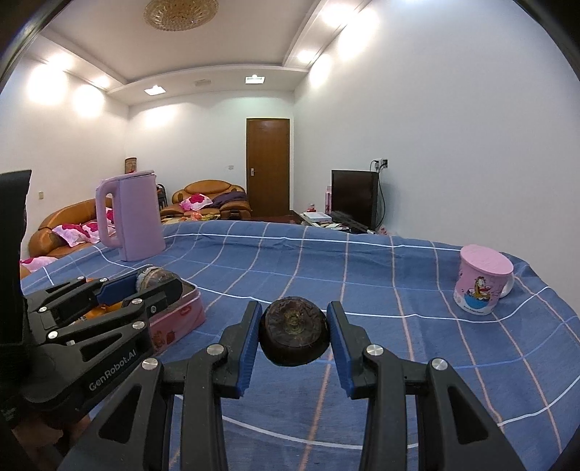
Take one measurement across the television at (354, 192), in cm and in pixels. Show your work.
Real size ≈ 41.8 cm
Endpoints: (353, 220), (355, 170)
Apparent size = √((355 − 353)² + (220 − 170)²) = 50 px
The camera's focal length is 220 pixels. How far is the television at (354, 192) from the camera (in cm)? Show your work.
Depth = focal length × real size ÷ apparent size = 220 × 41.8 ÷ 50 = 183.9 cm
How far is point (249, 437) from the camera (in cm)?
12.4
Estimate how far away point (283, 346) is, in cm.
9.9
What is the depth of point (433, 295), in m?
0.311
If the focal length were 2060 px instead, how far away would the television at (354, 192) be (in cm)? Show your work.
Depth = focal length × real size ÷ apparent size = 2060 × 41.8 ÷ 50 = 1722.2 cm
